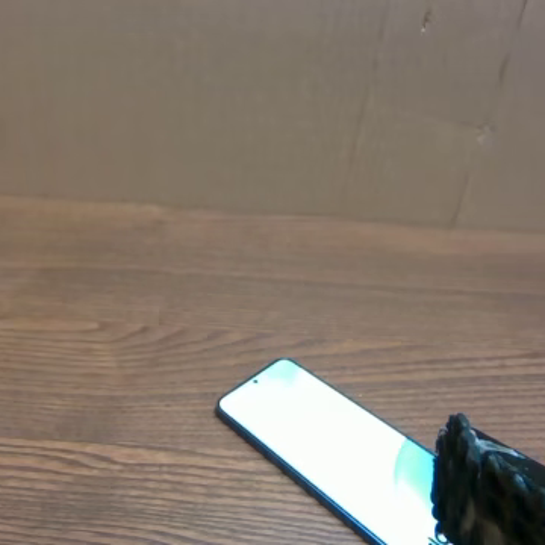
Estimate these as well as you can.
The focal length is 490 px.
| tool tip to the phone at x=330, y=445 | 9 inches |
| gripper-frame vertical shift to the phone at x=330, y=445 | down by 6 inches |
